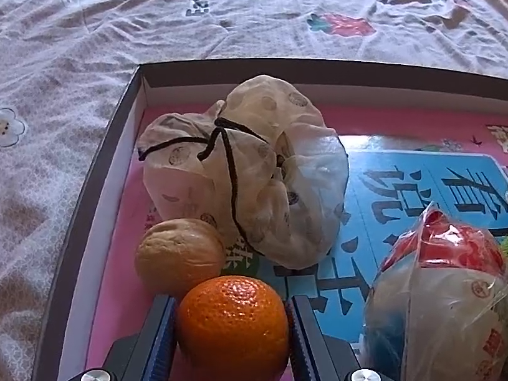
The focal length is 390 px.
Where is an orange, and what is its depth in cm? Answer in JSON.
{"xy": [232, 328], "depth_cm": 9.5}
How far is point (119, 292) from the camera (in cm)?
14.7
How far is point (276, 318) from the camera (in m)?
0.102
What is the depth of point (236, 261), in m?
0.153
